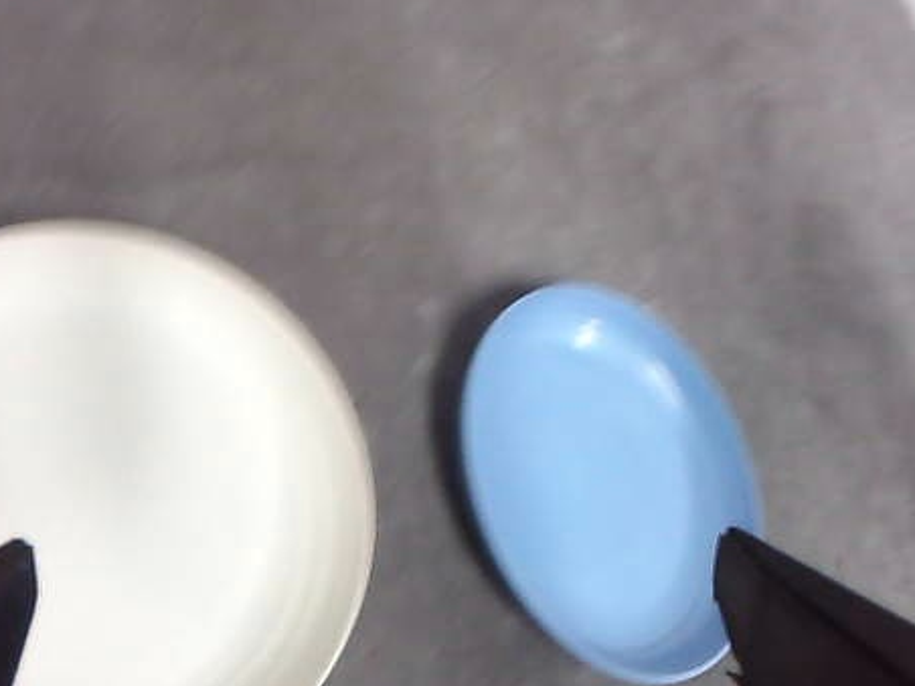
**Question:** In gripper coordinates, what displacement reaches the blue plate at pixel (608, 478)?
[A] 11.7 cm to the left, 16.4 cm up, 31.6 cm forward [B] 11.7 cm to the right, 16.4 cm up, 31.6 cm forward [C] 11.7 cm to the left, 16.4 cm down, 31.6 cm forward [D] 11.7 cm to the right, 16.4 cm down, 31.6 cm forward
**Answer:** D

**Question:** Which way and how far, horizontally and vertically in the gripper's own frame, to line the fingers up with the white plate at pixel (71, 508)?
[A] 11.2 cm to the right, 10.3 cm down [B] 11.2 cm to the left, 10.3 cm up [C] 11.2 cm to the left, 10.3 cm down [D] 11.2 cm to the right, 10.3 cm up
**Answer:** C

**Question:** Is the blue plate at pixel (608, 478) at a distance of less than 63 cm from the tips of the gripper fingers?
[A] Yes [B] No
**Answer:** A

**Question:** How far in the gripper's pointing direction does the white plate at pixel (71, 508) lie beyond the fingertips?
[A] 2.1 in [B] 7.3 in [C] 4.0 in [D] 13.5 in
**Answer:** B

